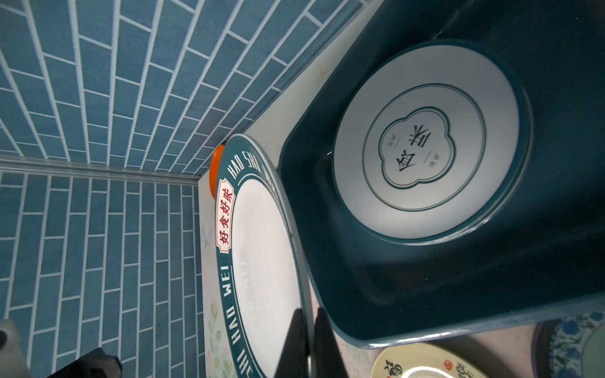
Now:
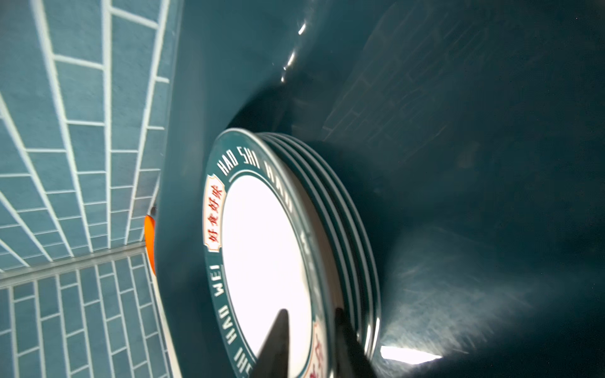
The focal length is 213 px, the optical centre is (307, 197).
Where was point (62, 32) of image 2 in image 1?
out of view
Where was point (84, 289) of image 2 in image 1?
[143, 200]
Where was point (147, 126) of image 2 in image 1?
[273, 55]
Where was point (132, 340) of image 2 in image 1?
[173, 256]
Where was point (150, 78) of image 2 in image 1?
[302, 11]
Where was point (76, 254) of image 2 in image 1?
[143, 168]
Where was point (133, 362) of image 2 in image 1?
[171, 274]
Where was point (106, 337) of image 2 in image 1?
[154, 246]
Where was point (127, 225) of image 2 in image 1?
[195, 152]
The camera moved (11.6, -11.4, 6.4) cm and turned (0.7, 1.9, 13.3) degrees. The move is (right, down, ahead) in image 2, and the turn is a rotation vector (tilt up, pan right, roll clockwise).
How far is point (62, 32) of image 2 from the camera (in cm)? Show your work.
Match in image 1: out of view, so can't triangulate
Depth ≈ 19.6 cm
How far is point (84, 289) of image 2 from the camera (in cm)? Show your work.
Match in image 1: (143, 200)
Lens distortion: small
With the camera's turn undone = (143, 200) rotated by (-0.7, -1.9, -13.3) degrees = (137, 242)
Shift in x = 137 − 84 = 53 px
Pixels from centre = 137 − 307 = -170 px
Depth = (focal length × move right − pixels from centre × move ahead) ÷ shift = (213 × 11.6 − (-170) × 6.4) ÷ 53 = (2470.8 − (-1088)) ÷ 53 = 3558.8 ÷ 53 = 67.1 cm
